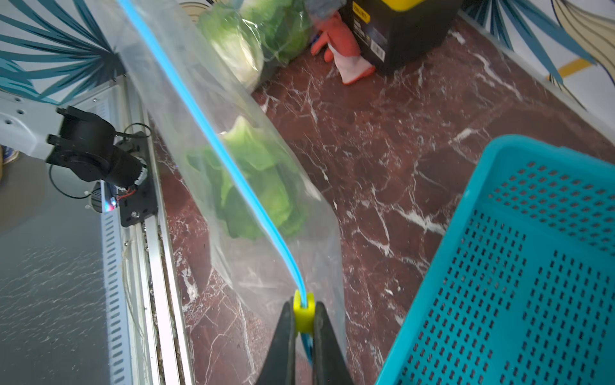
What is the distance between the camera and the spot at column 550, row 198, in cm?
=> Approximately 27 centimeters.
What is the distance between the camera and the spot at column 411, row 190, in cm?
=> Approximately 35 centimeters.
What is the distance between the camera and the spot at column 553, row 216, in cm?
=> Approximately 28 centimeters.
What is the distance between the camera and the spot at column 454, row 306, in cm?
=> Approximately 29 centimeters.
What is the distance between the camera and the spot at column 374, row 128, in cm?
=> Approximately 40 centimeters.
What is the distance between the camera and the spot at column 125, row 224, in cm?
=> Approximately 42 centimeters.
